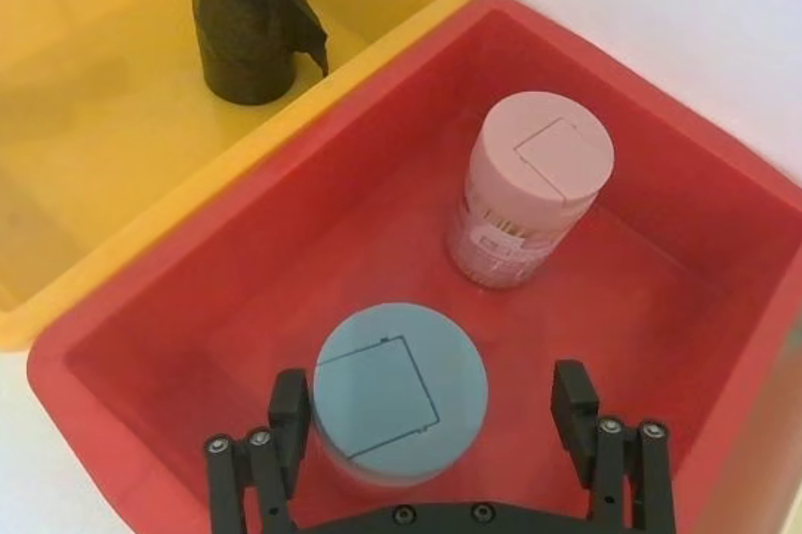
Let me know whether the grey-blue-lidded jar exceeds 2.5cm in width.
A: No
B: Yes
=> B
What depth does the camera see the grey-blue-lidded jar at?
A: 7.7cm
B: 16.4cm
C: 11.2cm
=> B
